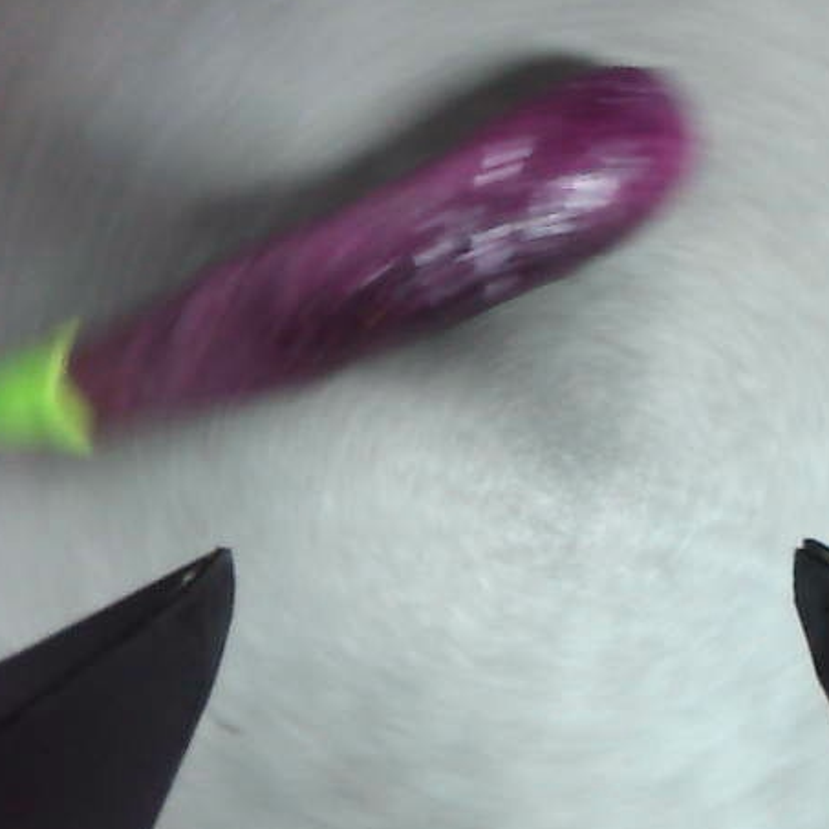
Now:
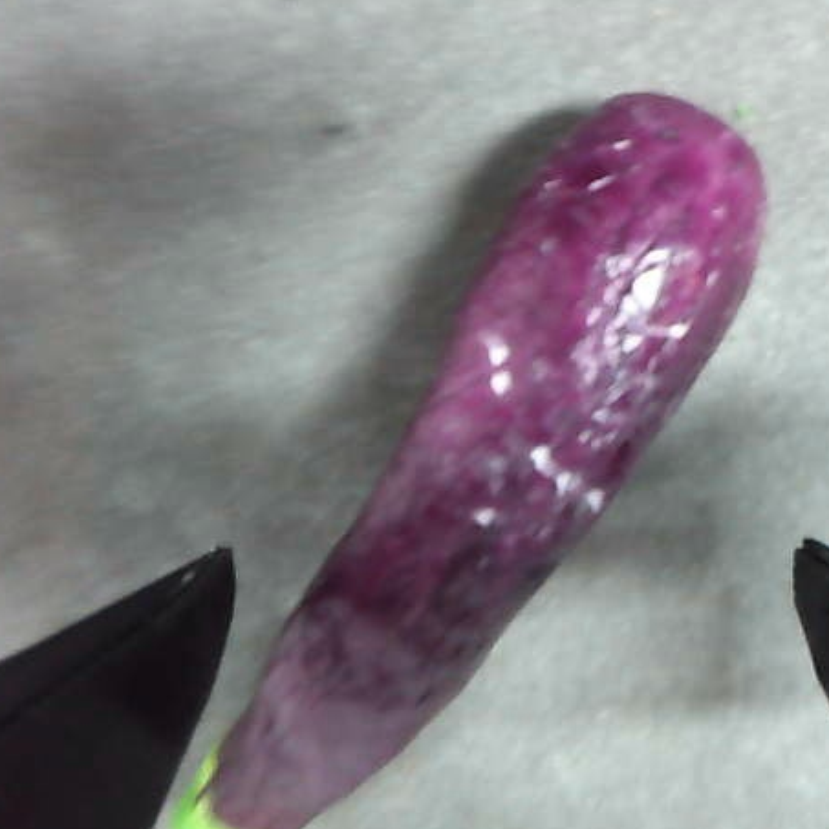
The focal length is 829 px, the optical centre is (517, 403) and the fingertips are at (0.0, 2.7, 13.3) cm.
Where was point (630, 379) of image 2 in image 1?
[561, 226]
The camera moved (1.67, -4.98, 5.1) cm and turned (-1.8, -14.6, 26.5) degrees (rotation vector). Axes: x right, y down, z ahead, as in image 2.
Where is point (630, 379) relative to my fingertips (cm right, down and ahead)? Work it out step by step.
Same point in image 1: (561, 226)
Lens distortion: small
Without the rotation = (561, 226) rotated by (1.8, 14.6, -26.5) degrees = (678, 142)
Shift in y = 142 - 379 = -237 px
Pixels from centre = 142 - 403 = -261 px
Depth = (focal length · move down - pixels from centre · move ahead) / shift = (829 · (-4.98) - (-261) · 5.1) / (-237) = (-4128.42 - (-1331.1)) / (-237) = -2797.32 / (-237) = 11.8 cm
Right of the camera = (x - centre x) · depth / focal length = (630 - 517) · 11.8 / 829 = 1.6 cm
Down from the camera = (y - centre y) · depth / focal length = (379 - 403) · 11.8 / 829 = -0.3 cm
Offset = (right, down, depth) - fingertips = (1.6, -0.3, 11.8) - (0.0, 2.7, 13.3) = (1.6, -3.0, -1.5) cm
Would the fingertips close on that exact spot? no
